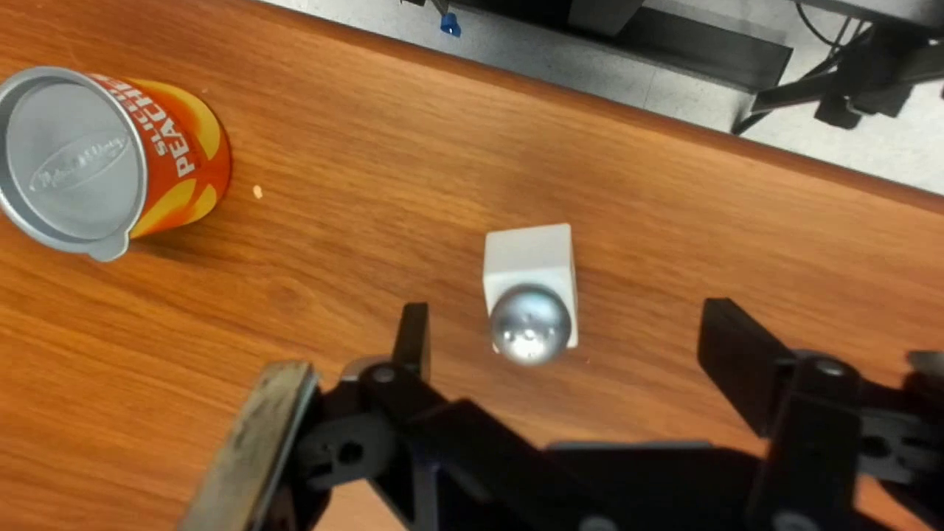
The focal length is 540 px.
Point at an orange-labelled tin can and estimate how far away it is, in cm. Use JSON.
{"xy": [116, 152], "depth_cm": 19.8}
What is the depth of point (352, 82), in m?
0.234
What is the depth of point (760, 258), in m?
0.227
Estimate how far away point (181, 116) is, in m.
0.216
